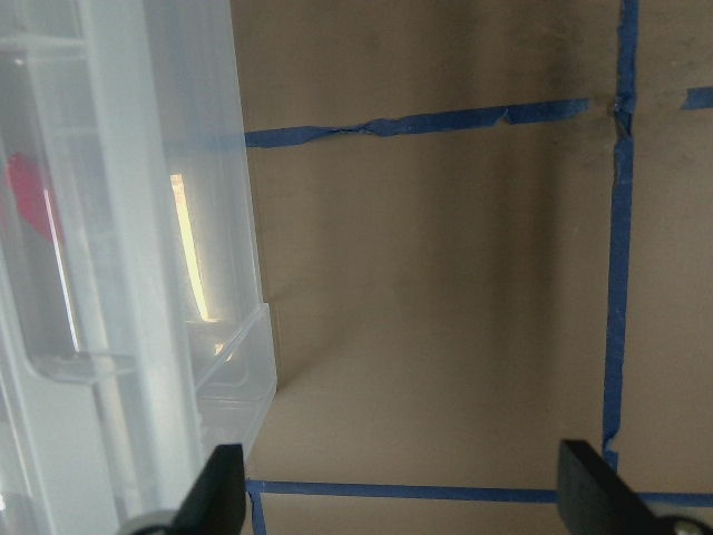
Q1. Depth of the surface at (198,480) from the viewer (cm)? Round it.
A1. 12 cm

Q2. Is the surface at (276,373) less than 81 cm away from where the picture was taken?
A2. yes

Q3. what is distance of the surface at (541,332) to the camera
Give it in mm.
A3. 306 mm

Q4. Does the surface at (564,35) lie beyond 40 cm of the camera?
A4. no

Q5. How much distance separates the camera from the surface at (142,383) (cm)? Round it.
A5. 20 cm

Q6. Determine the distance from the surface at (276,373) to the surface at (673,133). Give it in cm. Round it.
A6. 27 cm

